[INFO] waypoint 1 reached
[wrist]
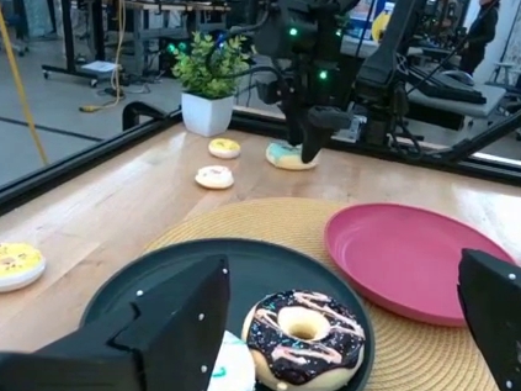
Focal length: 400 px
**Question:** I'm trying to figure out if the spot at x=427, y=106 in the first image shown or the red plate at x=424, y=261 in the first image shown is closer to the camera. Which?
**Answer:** It's the red plate at x=424, y=261 in the first image shown.

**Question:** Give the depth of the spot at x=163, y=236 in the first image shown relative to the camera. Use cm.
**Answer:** The spot at x=163, y=236 in the first image shown sits about 41.6 cm away.

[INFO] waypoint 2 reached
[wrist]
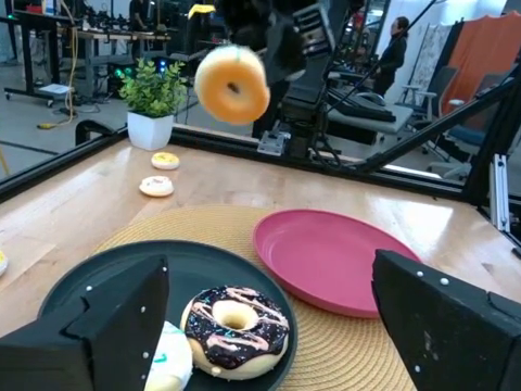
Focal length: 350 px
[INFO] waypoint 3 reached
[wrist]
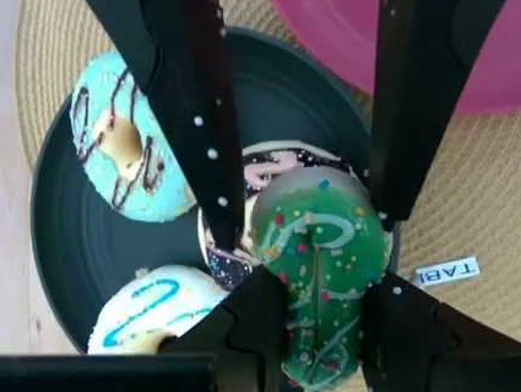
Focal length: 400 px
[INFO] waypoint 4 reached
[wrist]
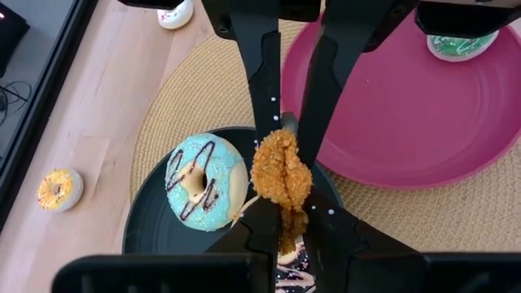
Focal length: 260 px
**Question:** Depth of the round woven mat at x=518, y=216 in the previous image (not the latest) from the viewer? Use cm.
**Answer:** Depth: 17.8 cm.

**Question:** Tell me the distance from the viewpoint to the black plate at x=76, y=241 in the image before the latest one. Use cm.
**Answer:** That's 23.1 cm.

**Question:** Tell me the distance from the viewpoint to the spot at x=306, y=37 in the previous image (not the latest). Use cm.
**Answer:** Looks like 17.8 cm.

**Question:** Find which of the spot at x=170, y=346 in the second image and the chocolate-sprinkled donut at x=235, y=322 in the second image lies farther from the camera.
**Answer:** The chocolate-sprinkled donut at x=235, y=322 in the second image, it's more distant.

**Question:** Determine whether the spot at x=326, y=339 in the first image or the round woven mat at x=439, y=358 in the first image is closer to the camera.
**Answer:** It looks like the spot at x=326, y=339 in the first image is nearer.

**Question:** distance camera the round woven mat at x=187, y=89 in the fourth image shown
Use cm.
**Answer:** Roughly 30.7 cm.

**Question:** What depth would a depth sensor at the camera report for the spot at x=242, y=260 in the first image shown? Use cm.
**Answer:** Close to 36.4 cm.

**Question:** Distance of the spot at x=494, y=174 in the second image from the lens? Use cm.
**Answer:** It's about 68.1 cm away.

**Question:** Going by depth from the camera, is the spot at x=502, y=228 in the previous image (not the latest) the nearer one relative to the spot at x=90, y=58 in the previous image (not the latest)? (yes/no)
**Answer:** yes

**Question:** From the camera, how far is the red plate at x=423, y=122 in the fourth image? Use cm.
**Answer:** I'd say 22.5 cm.

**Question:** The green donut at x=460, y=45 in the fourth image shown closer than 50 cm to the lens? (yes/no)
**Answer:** yes

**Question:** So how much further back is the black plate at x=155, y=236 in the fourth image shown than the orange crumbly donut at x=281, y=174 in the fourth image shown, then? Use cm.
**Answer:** That's about 15.7 cm.

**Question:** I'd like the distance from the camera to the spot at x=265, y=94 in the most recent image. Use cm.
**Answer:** Somewhere near 9.3 cm.

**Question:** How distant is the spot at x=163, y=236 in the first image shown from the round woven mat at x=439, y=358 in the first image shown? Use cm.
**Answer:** Close to 27.8 cm.

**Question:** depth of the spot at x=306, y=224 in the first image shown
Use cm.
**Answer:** Approximately 46.2 cm.

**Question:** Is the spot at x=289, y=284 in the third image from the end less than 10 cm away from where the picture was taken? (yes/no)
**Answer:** no

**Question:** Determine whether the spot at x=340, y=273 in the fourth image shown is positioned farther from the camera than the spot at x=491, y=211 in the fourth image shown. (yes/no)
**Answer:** no

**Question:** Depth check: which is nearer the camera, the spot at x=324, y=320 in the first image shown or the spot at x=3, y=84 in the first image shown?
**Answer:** Closer: the spot at x=324, y=320 in the first image shown

